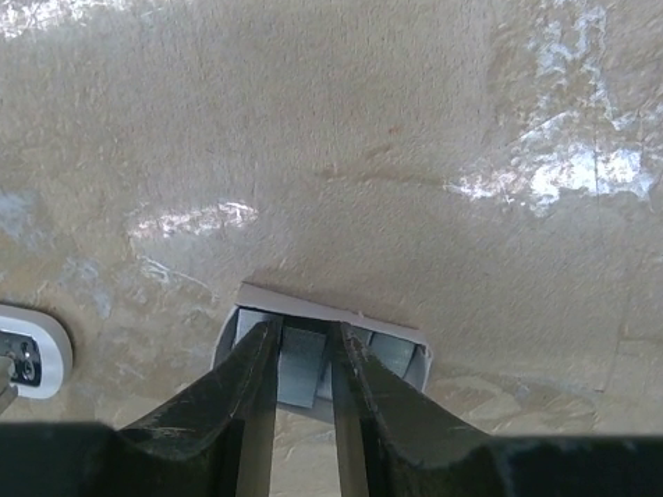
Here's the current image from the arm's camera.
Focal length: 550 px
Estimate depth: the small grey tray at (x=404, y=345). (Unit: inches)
6.2

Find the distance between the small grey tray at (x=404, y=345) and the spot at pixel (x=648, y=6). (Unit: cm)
10.0

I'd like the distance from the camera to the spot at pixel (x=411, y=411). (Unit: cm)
8.5

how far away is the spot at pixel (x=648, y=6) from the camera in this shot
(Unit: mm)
125

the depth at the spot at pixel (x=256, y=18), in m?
0.131

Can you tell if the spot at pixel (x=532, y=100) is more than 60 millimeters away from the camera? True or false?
true

